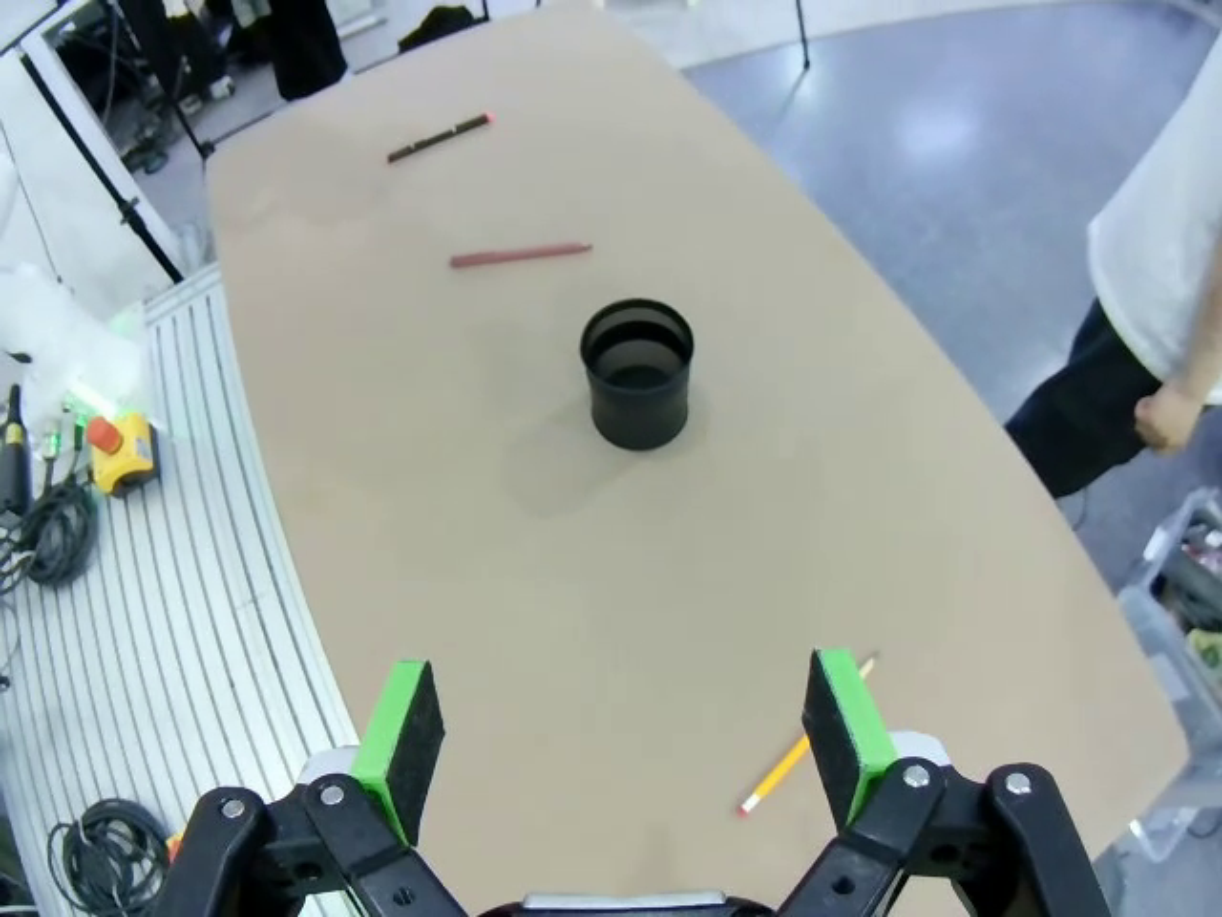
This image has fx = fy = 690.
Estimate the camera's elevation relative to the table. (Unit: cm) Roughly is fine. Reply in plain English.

The lens's height over the table is 52 cm.

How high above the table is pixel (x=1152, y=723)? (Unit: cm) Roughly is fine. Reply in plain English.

Pixel (x=1152, y=723) is 0 cm above the table.

